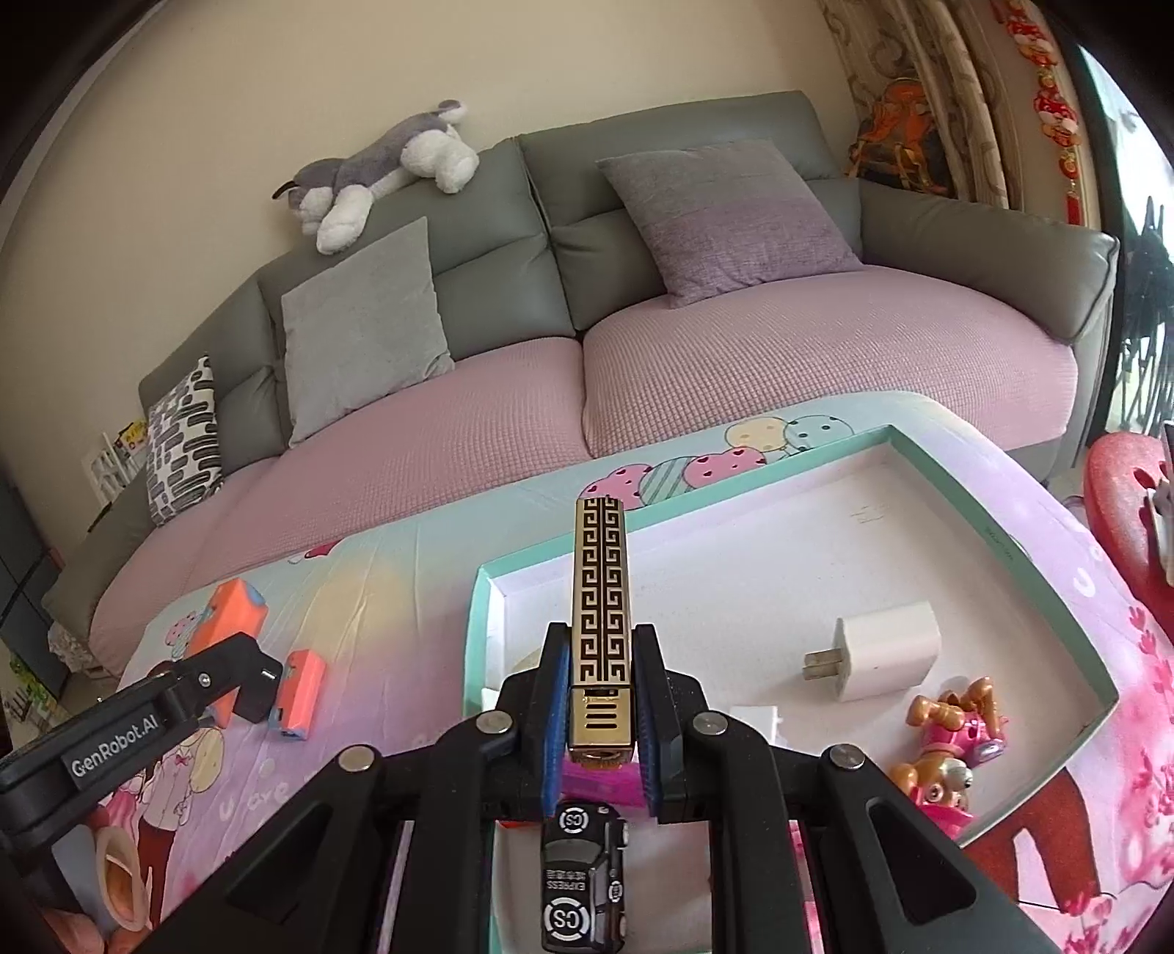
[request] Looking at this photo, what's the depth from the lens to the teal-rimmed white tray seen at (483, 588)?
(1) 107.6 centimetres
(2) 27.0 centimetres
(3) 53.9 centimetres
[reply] 2
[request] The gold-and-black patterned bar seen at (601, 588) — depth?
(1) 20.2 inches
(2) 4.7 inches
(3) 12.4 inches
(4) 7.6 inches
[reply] 2
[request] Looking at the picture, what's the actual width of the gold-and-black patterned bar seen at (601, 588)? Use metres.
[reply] 0.015 metres
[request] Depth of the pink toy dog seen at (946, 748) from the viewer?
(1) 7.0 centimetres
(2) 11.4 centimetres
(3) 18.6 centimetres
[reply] 2
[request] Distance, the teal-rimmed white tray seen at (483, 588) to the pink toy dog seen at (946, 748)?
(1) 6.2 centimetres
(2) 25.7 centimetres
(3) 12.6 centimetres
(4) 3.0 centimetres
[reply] 2
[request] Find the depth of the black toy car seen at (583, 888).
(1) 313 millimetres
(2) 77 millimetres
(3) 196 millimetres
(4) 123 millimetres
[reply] 4
